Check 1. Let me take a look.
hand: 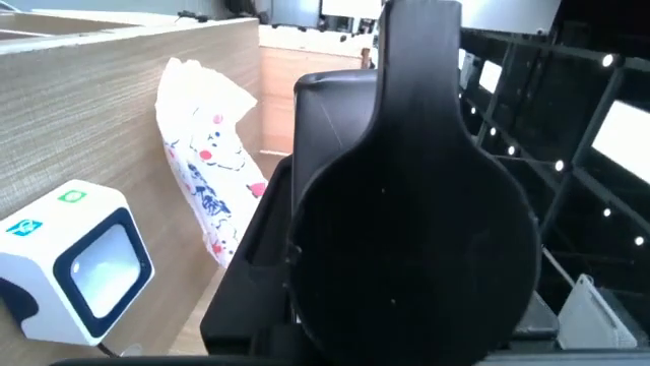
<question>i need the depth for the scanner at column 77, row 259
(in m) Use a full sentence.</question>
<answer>The scanner at column 77, row 259 sits 0.25 m from the camera.</answer>
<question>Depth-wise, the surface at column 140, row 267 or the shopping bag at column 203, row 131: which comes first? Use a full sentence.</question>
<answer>Comparing the surface at column 140, row 267 with the shopping bag at column 203, row 131, the nearer to the camera is the surface at column 140, row 267.</answer>
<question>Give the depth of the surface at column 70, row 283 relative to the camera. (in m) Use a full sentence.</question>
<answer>Relative to the camera, the surface at column 70, row 283 sits at a depth of 0.25 m.</answer>
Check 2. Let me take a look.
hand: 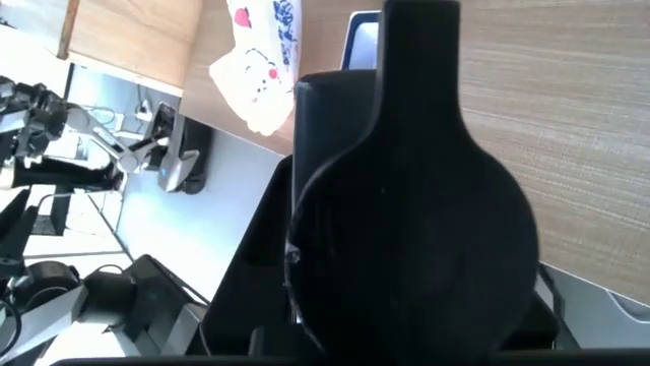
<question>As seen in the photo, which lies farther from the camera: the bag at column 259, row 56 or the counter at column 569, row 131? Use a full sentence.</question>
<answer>Of the pair the bag at column 259, row 56 and the counter at column 569, row 131, the one farther out is the bag.</answer>
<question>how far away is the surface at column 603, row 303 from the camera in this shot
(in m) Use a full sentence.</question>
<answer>The camera is separated from the surface at column 603, row 303 by 0.80 m.</answer>
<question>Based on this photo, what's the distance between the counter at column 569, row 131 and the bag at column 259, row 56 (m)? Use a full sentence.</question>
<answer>Going straight from the counter at column 569, row 131 to the bag at column 259, row 56 covers 0.39 m.</answer>
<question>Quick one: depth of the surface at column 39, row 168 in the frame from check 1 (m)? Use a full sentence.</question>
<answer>The distance from the camera to the surface at column 39, row 168 in the frame from check 1 is 0.27 m.</answer>
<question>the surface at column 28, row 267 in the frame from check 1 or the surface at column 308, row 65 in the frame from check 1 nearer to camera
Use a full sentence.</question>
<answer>In the comparison between the surface at column 28, row 267 in the frame from check 1 and the surface at column 308, row 65 in the frame from check 1, the closer to the camera is the surface at column 28, row 267 in the frame from check 1.</answer>
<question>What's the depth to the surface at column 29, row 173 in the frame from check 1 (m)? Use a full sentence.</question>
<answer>The camera is separated from the surface at column 29, row 173 in the frame from check 1 by 0.26 m.</answer>
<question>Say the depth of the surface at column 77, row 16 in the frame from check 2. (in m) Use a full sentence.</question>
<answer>Looking through the camera, the surface at column 77, row 16 in the frame from check 2 is about 0.69 m away.</answer>
